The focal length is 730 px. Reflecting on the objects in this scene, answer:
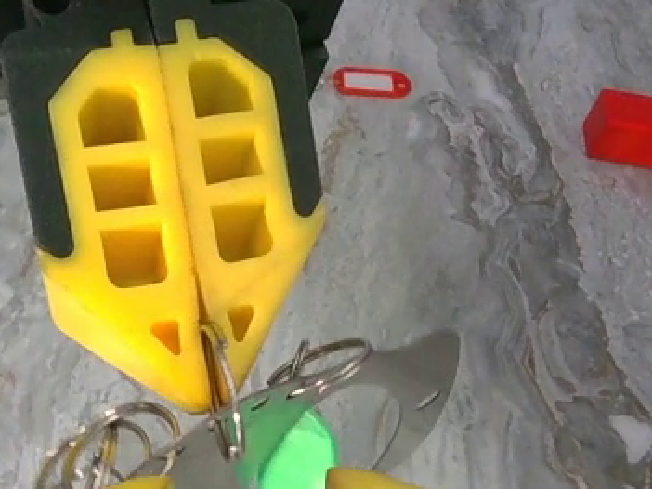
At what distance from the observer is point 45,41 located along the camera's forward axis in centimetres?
11.5

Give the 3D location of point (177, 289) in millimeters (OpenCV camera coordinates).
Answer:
(-25, 7, 119)

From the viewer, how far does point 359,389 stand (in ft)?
1.079

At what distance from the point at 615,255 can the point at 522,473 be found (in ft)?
0.455

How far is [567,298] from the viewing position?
14.77 inches

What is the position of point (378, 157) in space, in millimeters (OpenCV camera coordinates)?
(29, -50, 418)

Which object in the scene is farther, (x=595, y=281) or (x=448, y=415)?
(x=595, y=281)

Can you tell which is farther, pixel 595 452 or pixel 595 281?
pixel 595 281

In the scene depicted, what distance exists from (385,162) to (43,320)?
0.669 feet

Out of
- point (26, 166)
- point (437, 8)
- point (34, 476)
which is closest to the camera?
point (26, 166)

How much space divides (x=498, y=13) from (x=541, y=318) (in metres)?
0.248

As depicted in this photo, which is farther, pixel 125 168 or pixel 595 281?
pixel 595 281

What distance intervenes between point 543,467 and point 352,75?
25.3 cm

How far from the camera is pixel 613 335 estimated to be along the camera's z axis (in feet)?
1.200

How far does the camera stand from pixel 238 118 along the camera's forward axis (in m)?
0.125

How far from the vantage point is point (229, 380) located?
4.74 inches

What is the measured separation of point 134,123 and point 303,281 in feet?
0.789

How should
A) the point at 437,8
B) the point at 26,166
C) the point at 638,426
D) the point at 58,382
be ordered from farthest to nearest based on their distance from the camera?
the point at 437,8 > the point at 638,426 > the point at 58,382 > the point at 26,166

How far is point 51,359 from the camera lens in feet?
1.032

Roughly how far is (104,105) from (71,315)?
0.118ft

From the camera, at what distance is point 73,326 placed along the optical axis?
12.2 centimetres

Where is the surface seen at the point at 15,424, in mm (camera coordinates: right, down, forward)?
(-131, 76, 294)

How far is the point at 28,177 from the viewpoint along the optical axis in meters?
0.112
